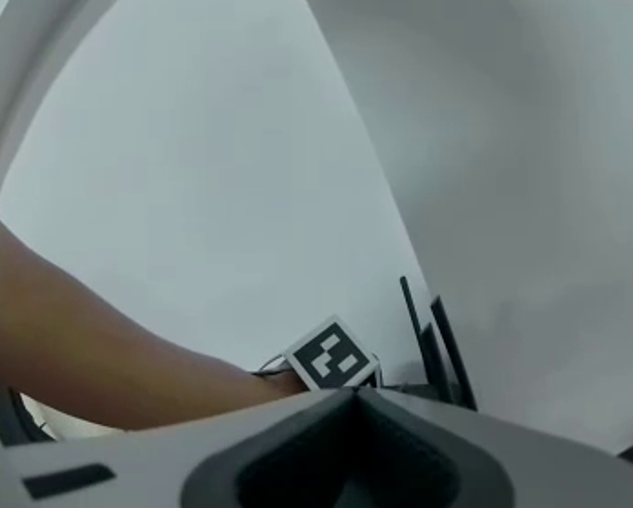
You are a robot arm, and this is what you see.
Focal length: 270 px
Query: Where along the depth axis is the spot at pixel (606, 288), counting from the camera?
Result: 9.1 inches.
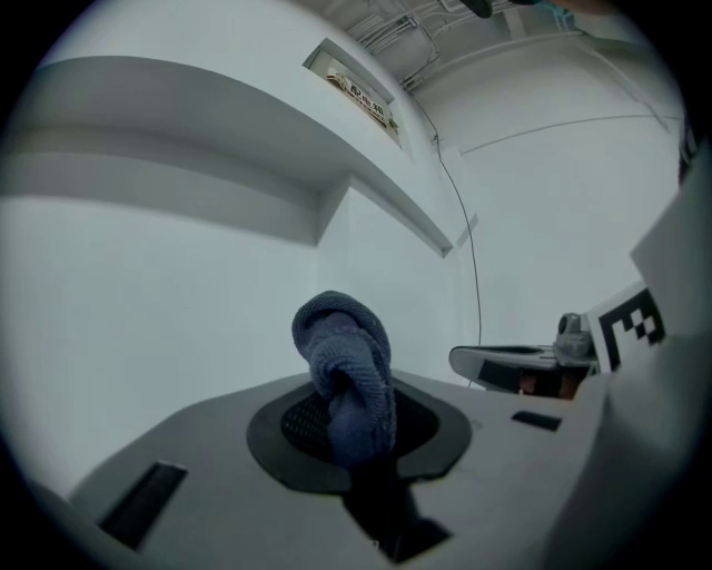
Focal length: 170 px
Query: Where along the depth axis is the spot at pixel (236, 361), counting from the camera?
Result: 9.5 inches.
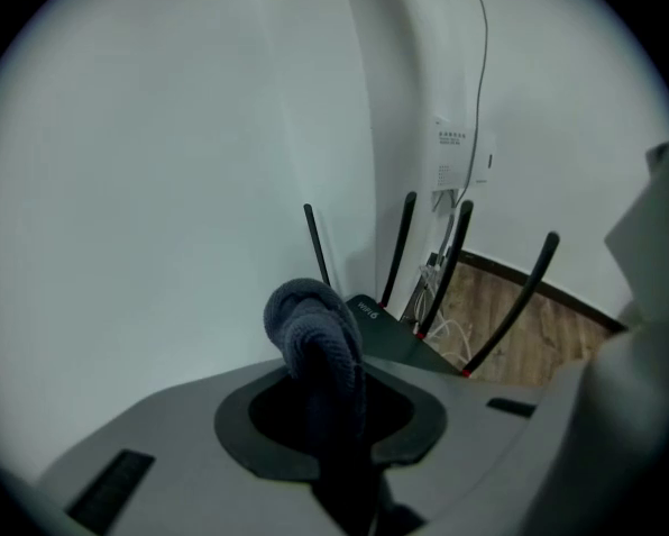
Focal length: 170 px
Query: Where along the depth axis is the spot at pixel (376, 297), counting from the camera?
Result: 11.4 inches.
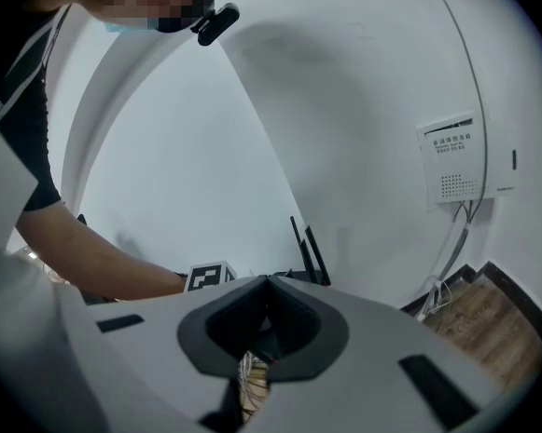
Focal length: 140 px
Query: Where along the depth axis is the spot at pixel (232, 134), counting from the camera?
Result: 14.2 inches.
